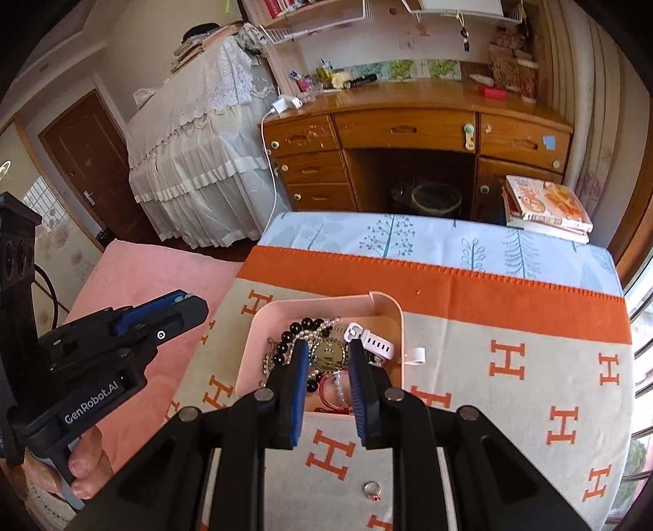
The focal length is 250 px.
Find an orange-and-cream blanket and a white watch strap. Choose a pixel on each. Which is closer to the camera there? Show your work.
Orange-and-cream blanket: pixel (530, 367), depth ≈ 19.7 cm
White watch strap: pixel (374, 339), depth ≈ 22.9 cm
Compare the depths: 19.7 < 22.9
Answer: orange-and-cream blanket
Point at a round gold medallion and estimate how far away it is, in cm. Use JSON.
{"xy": [328, 354], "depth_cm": 12.8}
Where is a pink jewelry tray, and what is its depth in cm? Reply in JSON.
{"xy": [398, 327], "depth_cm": 24.2}
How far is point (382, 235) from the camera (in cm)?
38.1
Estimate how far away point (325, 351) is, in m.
0.130
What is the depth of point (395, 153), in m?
1.039
